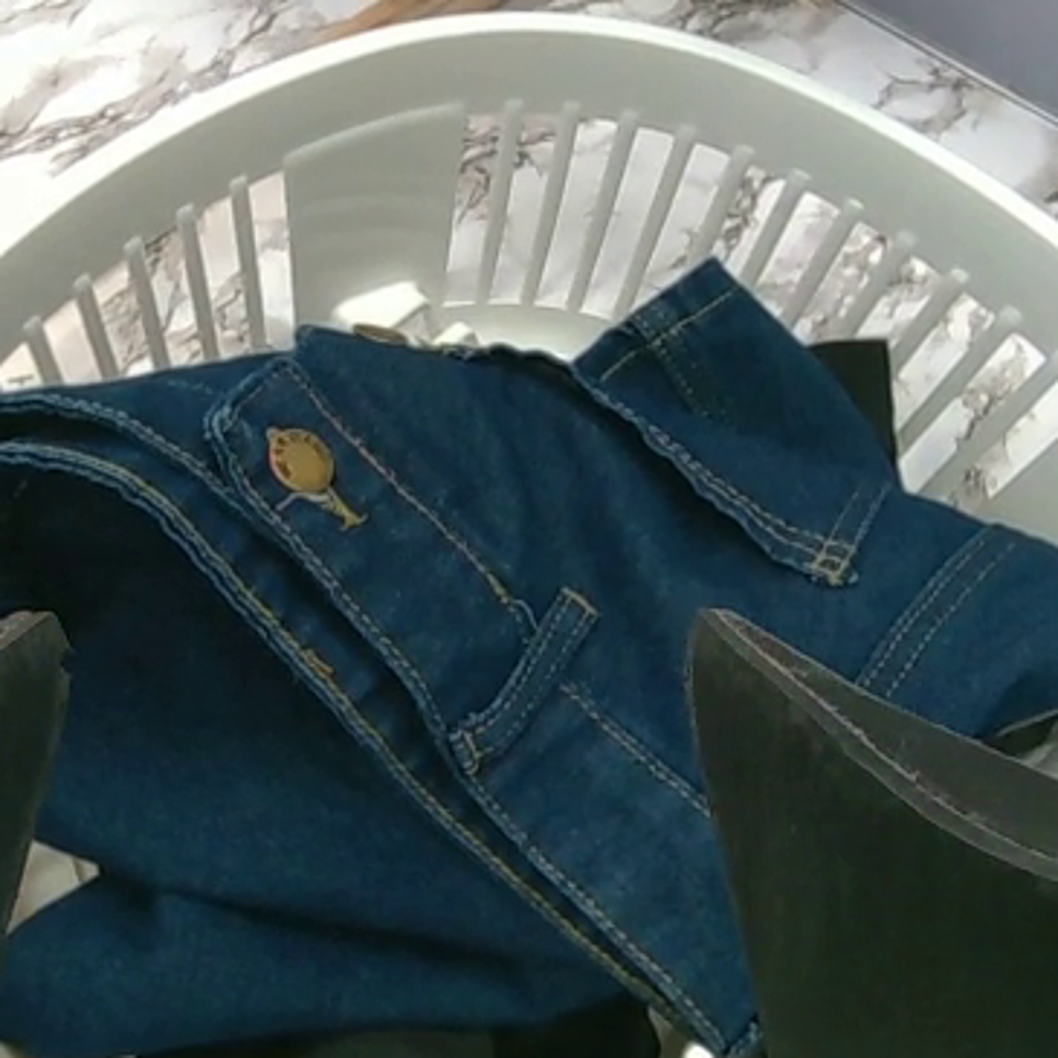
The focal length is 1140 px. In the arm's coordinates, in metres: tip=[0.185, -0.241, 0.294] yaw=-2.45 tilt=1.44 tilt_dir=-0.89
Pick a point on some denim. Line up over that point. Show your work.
Denim: pixel (378, 778)
Spot straight below the gripper: (332, 905)
Gap right in the image ≈ 0.010 m
Gap up in the image ≈ 0.028 m
Image right, in the arm's axes = (cos(yaw), sin(yaw)) = (cos(-2.45), sin(-2.45)) = (-0.770, -0.638)
Image up, in the arm's axes = (-sin(yaw), cos(yaw)) = (0.638, -0.770)
Move = gap right · image right + gap up · image up = 0.010 · (-0.770, -0.638) + 0.028 · (0.638, -0.770) = (0.010, -0.028) m
Goal = tip + move = (0.185, -0.241) + (0.010, -0.028) = (0.195, -0.269) m
Length of the move = √(0.010² + (-0.028)²) = 0.030 m
Lined up before the move (within 0.02 m)? 0.030 ≥ 0.02, so no
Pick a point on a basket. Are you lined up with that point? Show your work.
Basket: pixel (453, 178)
Spot straight below the gripper: (332, 905)
Gap right in the image ≈ 0.036 m
Gap up in the image ≈ 0.270 m
Image right, in the arm's axes = (cos(yaw), sin(yaw)) = (cos(-2.45), sin(-2.45)) = (-0.770, -0.638)
Image up, in the arm's axes = (-sin(yaw), cos(yaw)) = (0.638, -0.770)
Move = gap right · image right + gap up · image up = 0.036 · (-0.770, -0.638) + 0.270 · (0.638, -0.770) = (0.145, -0.231) m
Goal = tip + move = (0.185, -0.241) + (0.145, -0.231) = (0.330, -0.472) m
Length of the move = √(0.145² + (-0.231)²) = 0.273 m
Lined up (within 0.02 m)? 0.273 ≥ 0.02, so no
